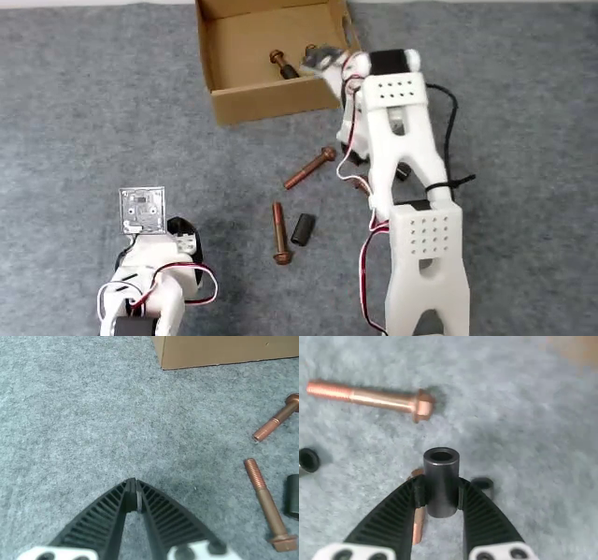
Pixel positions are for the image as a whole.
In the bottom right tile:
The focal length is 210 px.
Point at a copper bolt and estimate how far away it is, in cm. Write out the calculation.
Pixel: (369, 398)
Opposite edges: (313, 379), (433, 409)
Apparent size = √((433 - 313)² + (409 - 379)²) = 124 px
True size ≈ 7.6 cm
Distance from the camera = focal length · true size / apparent size = 210 · 7.6 / 124 = 12.9 cm
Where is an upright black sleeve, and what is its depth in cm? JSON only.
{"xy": [442, 476], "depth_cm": 11.1}
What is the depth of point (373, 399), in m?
0.124
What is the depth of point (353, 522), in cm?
18.1
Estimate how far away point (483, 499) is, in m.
0.108
